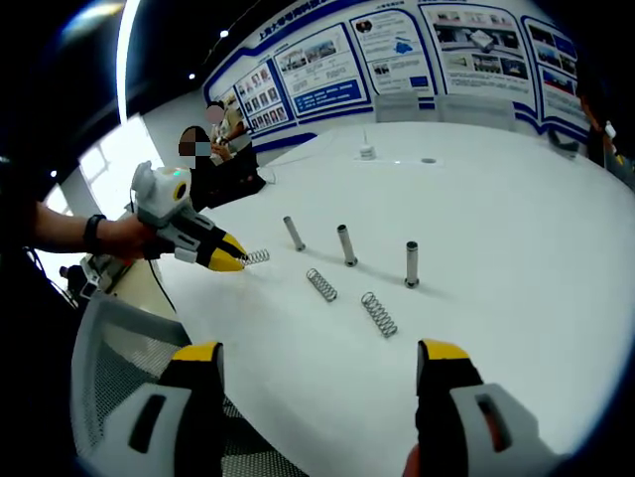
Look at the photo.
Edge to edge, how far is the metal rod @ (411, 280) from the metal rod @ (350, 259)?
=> 7.1 centimeters.
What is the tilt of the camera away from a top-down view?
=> 55 degrees.
